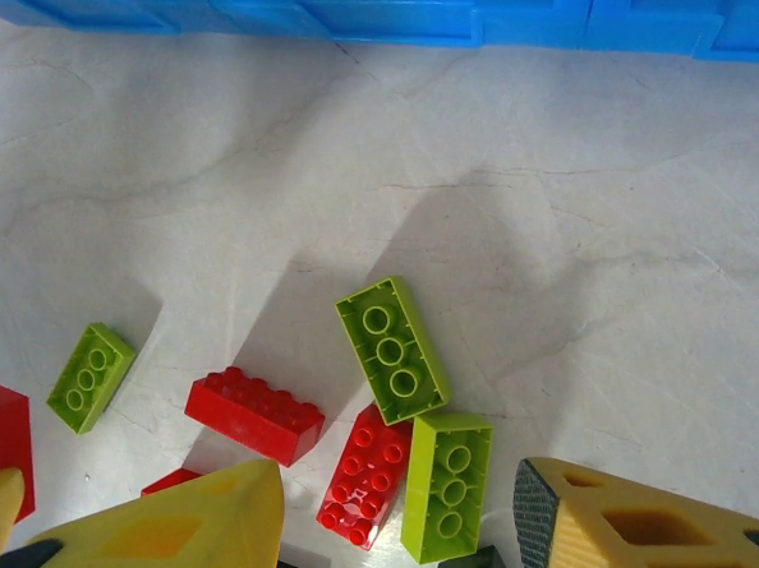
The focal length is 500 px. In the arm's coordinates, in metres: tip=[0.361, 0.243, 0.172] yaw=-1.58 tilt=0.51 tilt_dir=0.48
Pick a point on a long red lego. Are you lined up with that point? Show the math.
Long red lego: at (373, 465)
Spot straight below the gripper: (481, 363)
Error right in the picture: about -0.051 m
Error up in the picture: about -0.047 m
Picture right, in the arm's axes = (cos(yaw), sin(yaw)) = (cos(-1.58), sin(-1.58)) = (-0.009, -1.000)
Picture up, in the arm's axes = (-sin(yaw), cos(yaw)) = (1.000, -0.009)
Move = error right * picture right + error up * picture up = -0.051 * (-0.009, -1.000) + (-0.047) * (1.000, -0.009) = (-0.047, 0.051) m
Target = tip + move = (0.361, 0.243) + (-0.047, 0.051) = (0.314, 0.294) m
Distance to move = sqrt((-0.047)^2 + 0.051^2) = 0.069 m
Lined up (within 0.02 m)? 0.069 >= 0.02, so no
